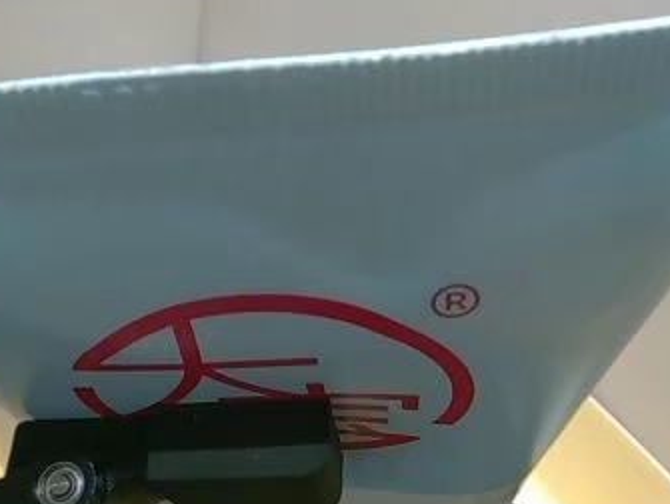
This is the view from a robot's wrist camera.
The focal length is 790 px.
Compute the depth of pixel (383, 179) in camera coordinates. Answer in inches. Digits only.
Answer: 2.2
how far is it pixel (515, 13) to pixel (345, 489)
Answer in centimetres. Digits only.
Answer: 35.1
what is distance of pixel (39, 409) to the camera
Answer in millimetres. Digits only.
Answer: 81
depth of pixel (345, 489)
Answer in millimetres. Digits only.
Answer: 95
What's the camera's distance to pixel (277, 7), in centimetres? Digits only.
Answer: 60.4
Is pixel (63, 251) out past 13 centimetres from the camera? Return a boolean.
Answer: False
